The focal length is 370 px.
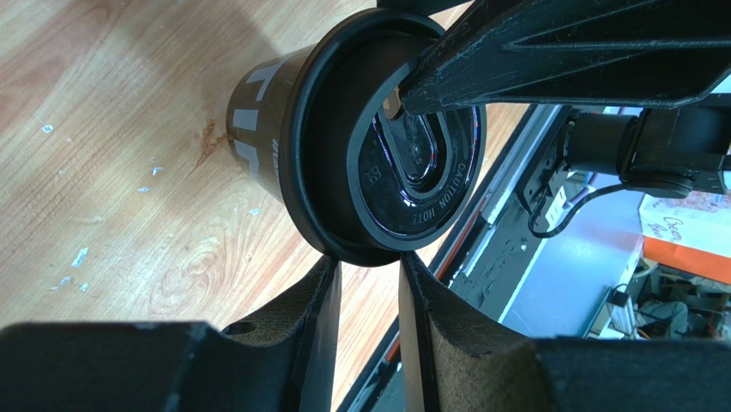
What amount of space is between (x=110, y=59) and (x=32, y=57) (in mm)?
24

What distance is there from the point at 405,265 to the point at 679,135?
330 millimetres

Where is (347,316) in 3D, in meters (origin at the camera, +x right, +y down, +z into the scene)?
(-0.017, 0.079, 0.273)

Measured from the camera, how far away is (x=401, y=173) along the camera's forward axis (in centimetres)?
12.2

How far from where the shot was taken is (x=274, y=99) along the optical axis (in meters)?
0.128

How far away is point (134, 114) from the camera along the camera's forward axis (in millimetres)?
159

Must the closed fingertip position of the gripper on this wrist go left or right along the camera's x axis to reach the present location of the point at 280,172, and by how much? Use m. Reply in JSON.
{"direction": "left", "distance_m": 0.026}

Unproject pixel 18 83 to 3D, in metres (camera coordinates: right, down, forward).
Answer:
(-0.129, -0.046, 0.134)

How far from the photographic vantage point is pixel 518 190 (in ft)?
1.256

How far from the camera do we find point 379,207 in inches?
4.70

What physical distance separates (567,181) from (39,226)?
0.471 meters

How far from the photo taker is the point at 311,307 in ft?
0.276

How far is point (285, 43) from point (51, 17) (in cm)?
9.4

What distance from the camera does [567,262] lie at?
52.6cm

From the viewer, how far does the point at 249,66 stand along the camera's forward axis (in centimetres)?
18.5

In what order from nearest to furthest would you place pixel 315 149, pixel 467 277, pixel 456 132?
pixel 315 149 < pixel 456 132 < pixel 467 277

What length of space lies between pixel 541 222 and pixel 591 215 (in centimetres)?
18.4

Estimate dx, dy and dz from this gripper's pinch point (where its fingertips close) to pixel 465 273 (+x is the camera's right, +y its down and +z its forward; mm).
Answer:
(92, 44, 210)

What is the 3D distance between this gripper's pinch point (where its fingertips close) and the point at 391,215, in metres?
0.033

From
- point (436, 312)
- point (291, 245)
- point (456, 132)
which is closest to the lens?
point (436, 312)

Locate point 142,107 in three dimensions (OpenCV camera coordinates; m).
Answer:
(-0.100, -0.044, 0.160)

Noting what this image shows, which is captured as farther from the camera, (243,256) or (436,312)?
(243,256)

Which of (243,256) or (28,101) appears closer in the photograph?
(28,101)

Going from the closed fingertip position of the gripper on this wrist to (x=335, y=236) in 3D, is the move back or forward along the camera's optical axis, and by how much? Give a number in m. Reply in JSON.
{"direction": "back", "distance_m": 0.028}

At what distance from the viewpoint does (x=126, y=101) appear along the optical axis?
0.511 feet

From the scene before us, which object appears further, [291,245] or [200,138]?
[291,245]

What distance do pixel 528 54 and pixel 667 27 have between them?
28 mm
